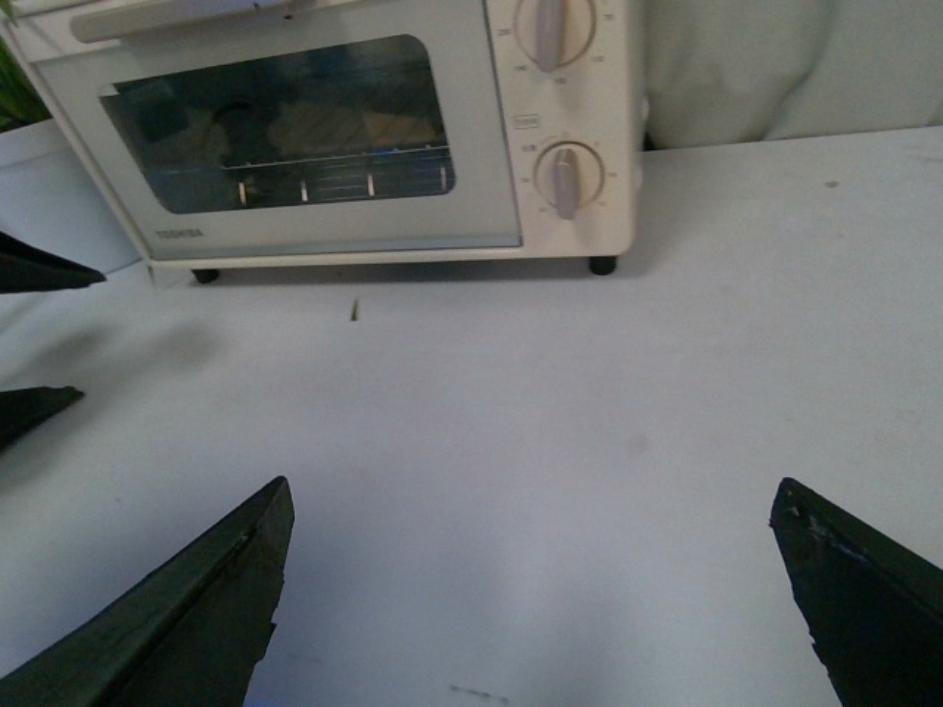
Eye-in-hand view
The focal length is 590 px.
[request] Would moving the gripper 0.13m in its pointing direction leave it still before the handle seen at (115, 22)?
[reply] yes
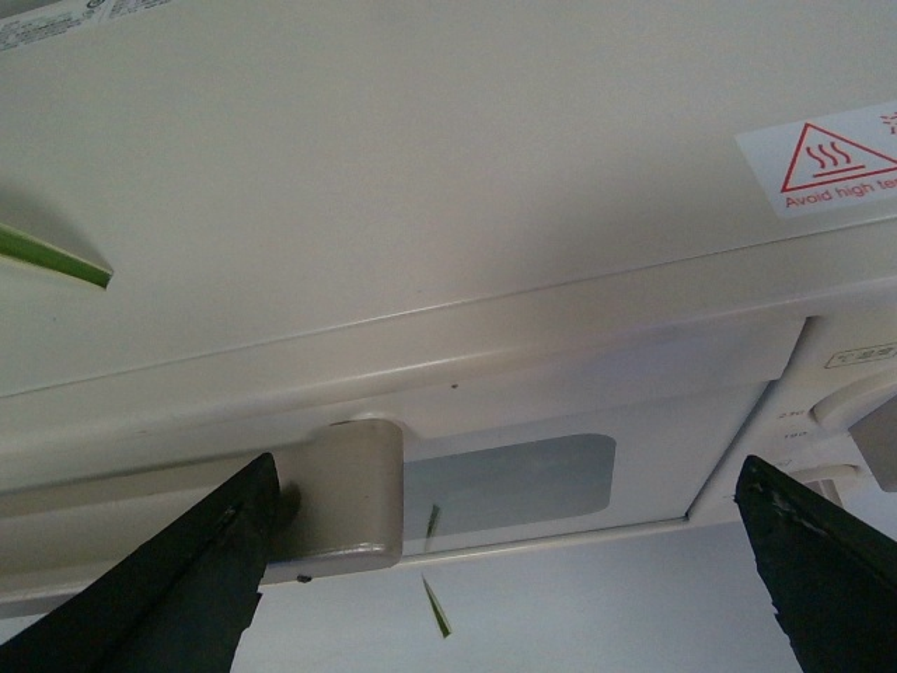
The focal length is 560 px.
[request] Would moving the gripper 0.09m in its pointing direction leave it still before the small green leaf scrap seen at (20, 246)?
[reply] no
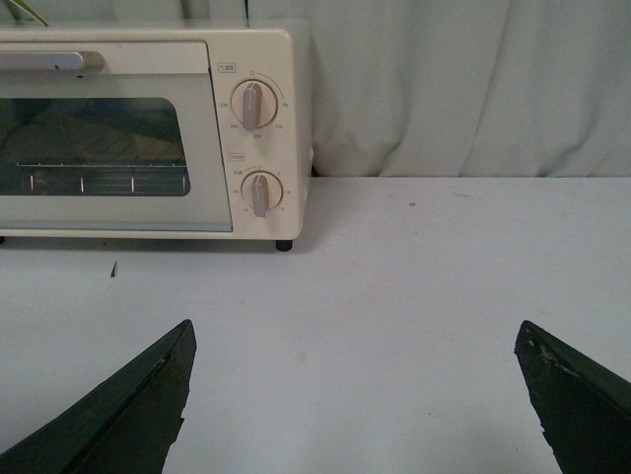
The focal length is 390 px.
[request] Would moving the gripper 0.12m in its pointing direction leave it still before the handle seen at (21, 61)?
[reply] yes
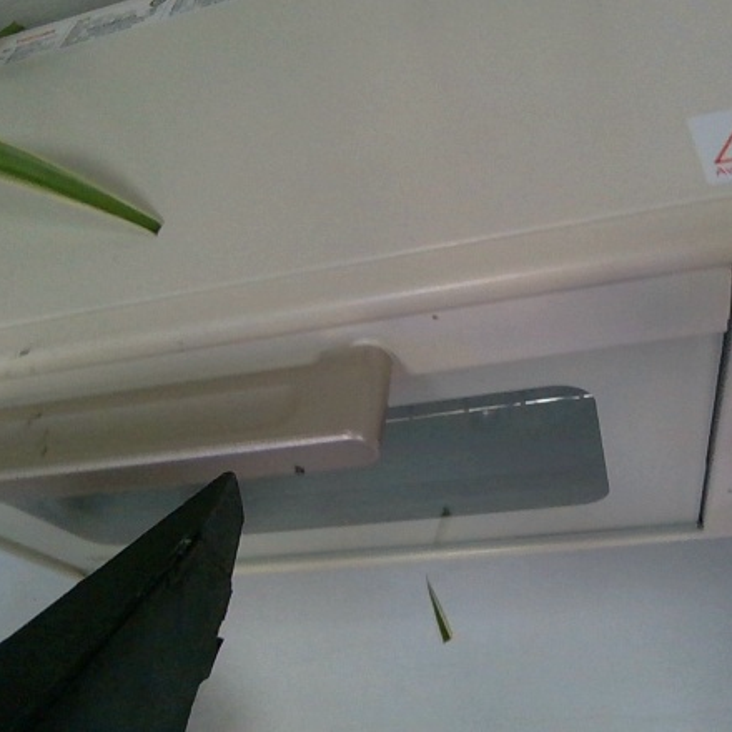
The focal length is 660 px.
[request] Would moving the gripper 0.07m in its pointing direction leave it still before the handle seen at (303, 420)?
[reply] no
